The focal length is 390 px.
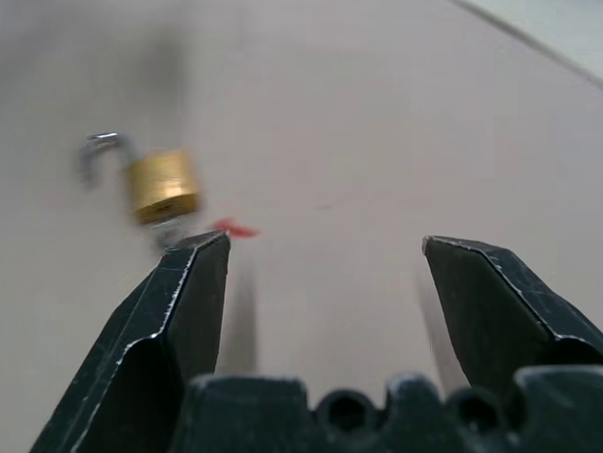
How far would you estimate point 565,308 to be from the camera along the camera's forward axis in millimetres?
63

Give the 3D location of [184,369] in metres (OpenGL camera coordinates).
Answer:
(-0.020, -0.024, -0.065)

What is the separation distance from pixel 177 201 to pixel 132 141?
49mm

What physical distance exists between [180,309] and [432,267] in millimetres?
67

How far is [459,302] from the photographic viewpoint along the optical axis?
86 mm

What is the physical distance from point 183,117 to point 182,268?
13.0cm

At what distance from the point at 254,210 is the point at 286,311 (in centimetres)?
4.6

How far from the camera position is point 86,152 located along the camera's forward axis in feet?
0.55

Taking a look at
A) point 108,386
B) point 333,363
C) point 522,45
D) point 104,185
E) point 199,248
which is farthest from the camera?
point 522,45

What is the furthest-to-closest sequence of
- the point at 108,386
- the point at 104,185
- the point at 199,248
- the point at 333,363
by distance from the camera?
the point at 104,185, the point at 333,363, the point at 199,248, the point at 108,386

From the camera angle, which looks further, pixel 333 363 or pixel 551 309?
pixel 333 363

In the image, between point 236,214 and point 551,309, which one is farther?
point 236,214

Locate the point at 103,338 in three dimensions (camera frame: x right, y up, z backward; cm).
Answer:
(-3.1, -1.8, -6.1)

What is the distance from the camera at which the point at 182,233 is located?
0.482 ft

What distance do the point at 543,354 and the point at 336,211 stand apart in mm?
101

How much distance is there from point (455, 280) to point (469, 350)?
0.01 meters

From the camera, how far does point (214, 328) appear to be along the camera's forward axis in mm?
84

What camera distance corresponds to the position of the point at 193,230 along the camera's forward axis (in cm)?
14.8

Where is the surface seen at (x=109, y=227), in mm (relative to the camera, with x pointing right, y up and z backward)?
(-74, 0, -148)

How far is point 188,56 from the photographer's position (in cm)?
20.8

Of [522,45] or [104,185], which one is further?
[522,45]

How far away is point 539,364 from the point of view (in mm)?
61

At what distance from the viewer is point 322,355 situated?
0.391 ft
